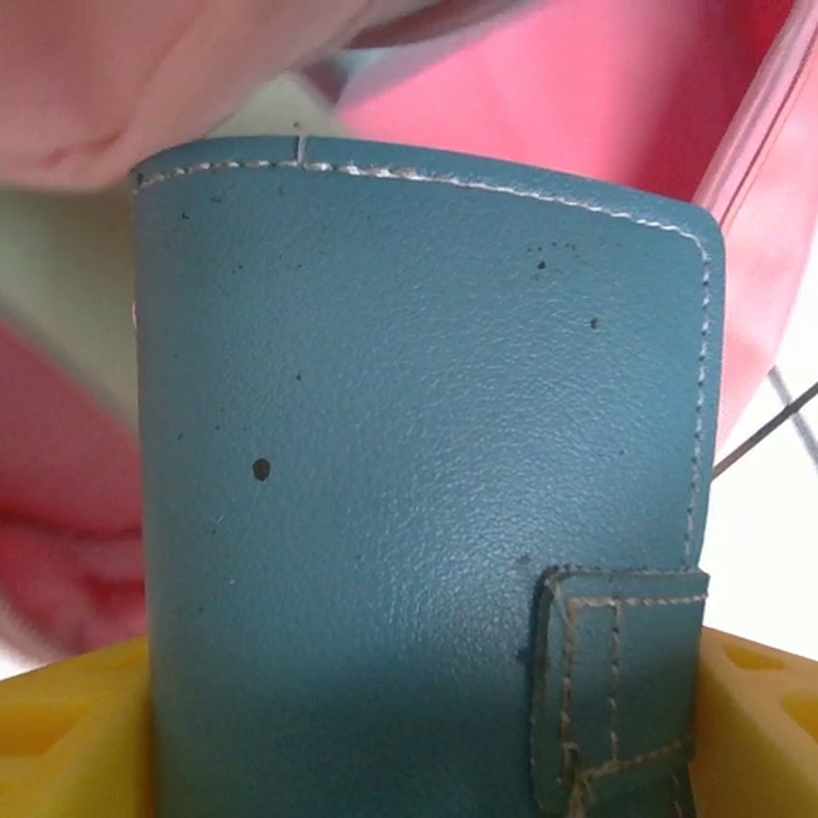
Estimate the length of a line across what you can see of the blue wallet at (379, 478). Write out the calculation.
Actual size ≈ 5.9 cm
Edge pixels: (145, 478), (709, 478)
Apparent size = 709 - 145 = 564 px
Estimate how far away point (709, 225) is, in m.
0.071
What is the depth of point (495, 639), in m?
0.064
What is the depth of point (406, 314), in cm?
6.2
